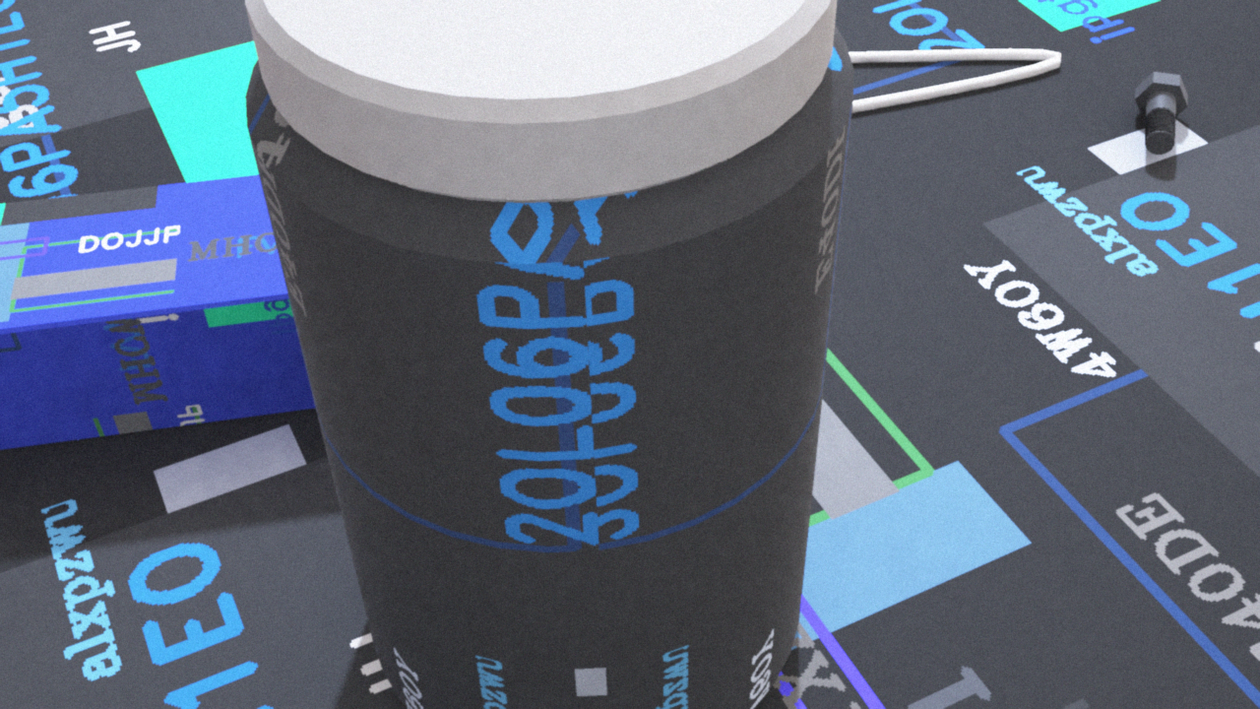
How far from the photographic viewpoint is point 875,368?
341mm

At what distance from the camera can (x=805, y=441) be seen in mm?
231

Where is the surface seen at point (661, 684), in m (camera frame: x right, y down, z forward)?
(0.005, 0.056, 0.242)

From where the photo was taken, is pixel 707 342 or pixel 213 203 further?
pixel 213 203

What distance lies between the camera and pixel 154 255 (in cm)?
32.1

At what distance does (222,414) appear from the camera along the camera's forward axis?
0.330 m

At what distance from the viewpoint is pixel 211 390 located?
1.065 ft

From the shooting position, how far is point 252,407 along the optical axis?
0.330 meters

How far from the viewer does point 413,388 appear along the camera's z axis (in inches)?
7.69

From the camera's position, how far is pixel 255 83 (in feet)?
0.661

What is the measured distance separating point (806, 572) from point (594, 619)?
0.276 feet

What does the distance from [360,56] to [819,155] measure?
6.0 centimetres

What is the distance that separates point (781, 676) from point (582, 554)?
8.2 centimetres

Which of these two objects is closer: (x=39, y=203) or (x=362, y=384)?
(x=362, y=384)

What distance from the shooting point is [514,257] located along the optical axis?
6.87 inches

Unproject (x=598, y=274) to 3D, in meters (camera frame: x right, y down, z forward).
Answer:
(-0.004, -0.010, 0.176)

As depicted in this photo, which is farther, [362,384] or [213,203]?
[213,203]

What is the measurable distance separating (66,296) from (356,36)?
0.540 ft

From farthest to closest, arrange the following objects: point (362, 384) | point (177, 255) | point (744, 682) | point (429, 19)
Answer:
point (177, 255) → point (744, 682) → point (362, 384) → point (429, 19)

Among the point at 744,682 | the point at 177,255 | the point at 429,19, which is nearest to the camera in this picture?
the point at 429,19

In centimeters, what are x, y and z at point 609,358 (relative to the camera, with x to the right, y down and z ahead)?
(-0.3, 0.1, 18.7)

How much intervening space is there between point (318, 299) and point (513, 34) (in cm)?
4.8
